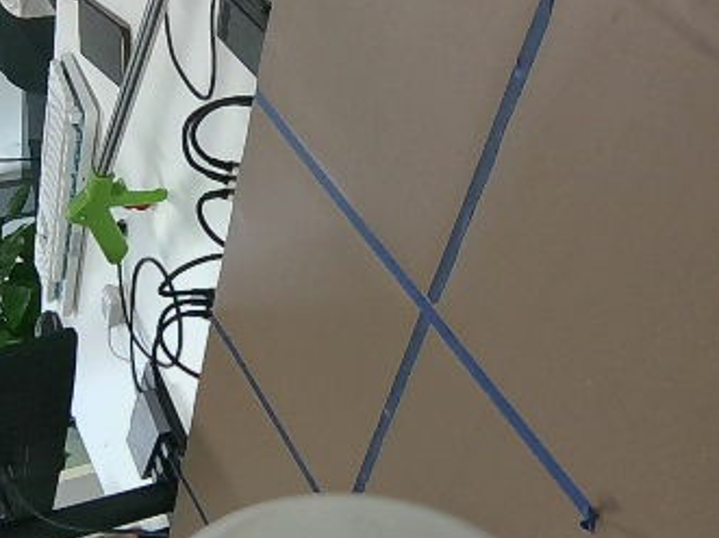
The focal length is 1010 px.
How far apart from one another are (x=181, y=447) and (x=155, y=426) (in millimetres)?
50

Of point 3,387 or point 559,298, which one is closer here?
point 559,298

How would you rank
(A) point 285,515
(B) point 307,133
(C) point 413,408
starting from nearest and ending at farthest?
1. (A) point 285,515
2. (C) point 413,408
3. (B) point 307,133

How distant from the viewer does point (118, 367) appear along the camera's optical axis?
140.4 centimetres

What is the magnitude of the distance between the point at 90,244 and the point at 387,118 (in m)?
0.914

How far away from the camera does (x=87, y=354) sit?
5.034 ft

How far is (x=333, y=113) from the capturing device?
2.167 ft

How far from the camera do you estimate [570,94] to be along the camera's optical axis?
1.584 feet

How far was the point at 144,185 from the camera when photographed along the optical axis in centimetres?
119.6

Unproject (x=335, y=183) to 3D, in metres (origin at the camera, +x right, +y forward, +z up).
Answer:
(-0.016, 0.675, 0.057)

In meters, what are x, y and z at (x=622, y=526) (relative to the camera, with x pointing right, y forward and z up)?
(0.128, 0.513, -0.126)

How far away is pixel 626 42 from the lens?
448mm

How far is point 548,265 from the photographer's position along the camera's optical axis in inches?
20.46

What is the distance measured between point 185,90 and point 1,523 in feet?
1.891

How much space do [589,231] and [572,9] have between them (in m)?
0.103

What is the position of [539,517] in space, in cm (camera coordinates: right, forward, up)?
(9.7, 56.6, -13.5)

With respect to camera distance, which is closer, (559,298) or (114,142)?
(559,298)

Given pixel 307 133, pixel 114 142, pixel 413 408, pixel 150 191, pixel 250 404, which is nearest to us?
pixel 413 408

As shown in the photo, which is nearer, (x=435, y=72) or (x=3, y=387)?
(x=435, y=72)

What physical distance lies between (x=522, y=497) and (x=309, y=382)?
234mm

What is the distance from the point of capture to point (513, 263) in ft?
1.772

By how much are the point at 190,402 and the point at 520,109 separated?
29.04 inches

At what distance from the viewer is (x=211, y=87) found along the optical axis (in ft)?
3.179
